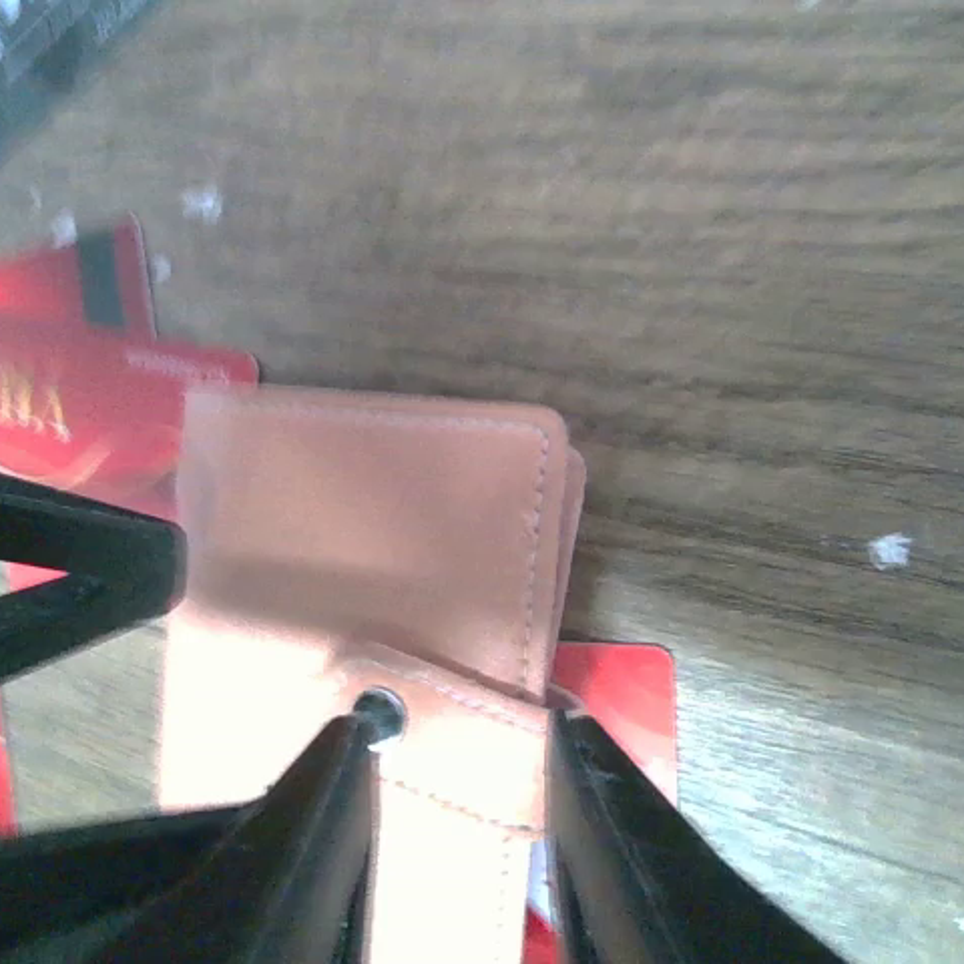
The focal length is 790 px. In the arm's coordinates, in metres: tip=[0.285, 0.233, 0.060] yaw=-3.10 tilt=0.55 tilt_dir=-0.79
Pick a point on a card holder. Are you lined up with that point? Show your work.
Card holder: pixel (382, 537)
Spot straight below the gripper: (526, 701)
Gap right in the picture ~ -0.025 m
Gap up in the picture ~ 0.024 m
Picture right, in the arm's axes = (cos(yaw), sin(yaw)) = (cos(-3.10), sin(-3.10)) = (-0.999, -0.042)
Picture up, in the arm's axes = (-sin(yaw), cos(yaw)) = (0.042, -0.999)
Move = gap right * picture right + gap up * picture up = -0.025 * (-0.999, -0.042) + 0.024 * (0.042, -0.999) = (0.026, -0.023) m
Goal = tip + move = (0.285, 0.233) + (0.026, -0.023) = (0.311, 0.210) m
Distance to move = sqrt(0.026**2 + (-0.023)**2) = 0.035 m
Lined up (within 0.02 m)? 0.035 >= 0.02, so no
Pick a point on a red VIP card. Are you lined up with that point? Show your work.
Red VIP card: pixel (87, 282)
Spot straight below the gripper: (526, 701)
Gap right in the picture ~ -0.107 m
Gap up in the picture ~ 0.076 m
Picture right, in the arm's axes = (cos(yaw), sin(yaw)) = (cos(-3.10), sin(-3.10)) = (-0.999, -0.042)
Picture up, in the arm's axes = (-sin(yaw), cos(yaw)) = (0.042, -0.999)
Move = gap right * picture right + gap up * picture up = -0.107 * (-0.999, -0.042) + 0.076 * (0.042, -0.999) = (0.110, -0.071) m
Goal = tip + move = (0.285, 0.233) + (0.110, -0.071) = (0.395, 0.162) m
Distance to move = sqrt(0.110**2 + (-0.071)**2) = 0.131 m
Lined up (within 0.02 m)? 0.131 >= 0.02, so no
